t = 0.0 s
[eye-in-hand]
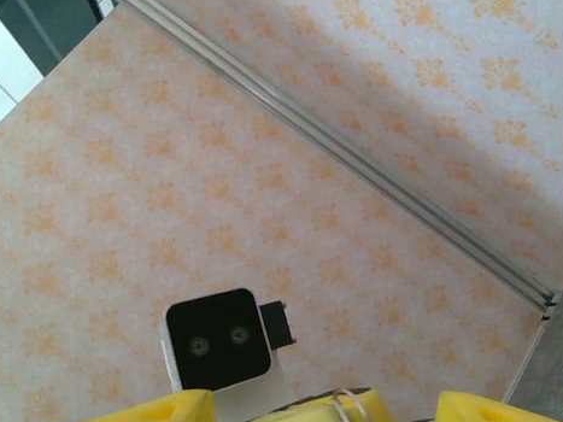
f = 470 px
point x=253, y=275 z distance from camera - 31.2in
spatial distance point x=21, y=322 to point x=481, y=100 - 28.5in
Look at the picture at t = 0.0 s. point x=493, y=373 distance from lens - 31.0in
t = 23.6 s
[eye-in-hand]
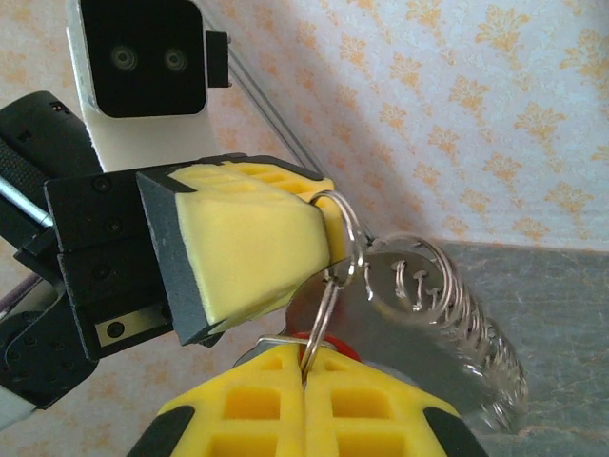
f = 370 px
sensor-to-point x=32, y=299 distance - 8.7in
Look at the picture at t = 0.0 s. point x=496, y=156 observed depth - 24.1in
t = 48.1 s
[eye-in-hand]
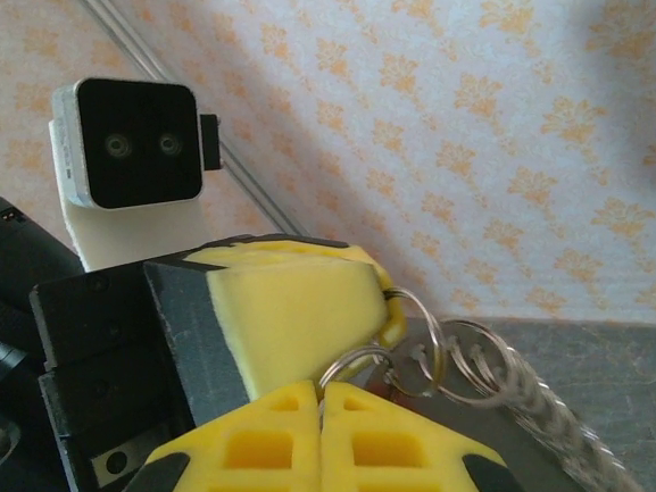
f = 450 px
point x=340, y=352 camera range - 3.8in
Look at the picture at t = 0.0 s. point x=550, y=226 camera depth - 25.8in
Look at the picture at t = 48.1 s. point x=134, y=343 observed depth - 5.4in
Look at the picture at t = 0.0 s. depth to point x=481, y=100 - 21.6in
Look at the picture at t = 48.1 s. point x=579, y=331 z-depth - 23.1in
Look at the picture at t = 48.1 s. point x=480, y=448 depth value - 2.6in
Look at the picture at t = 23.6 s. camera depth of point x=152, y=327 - 5.7in
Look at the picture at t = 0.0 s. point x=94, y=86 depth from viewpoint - 33.0in
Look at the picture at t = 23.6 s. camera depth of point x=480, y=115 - 19.8in
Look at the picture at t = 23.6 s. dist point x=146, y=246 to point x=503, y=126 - 19.5in
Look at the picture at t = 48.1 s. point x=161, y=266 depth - 4.7in
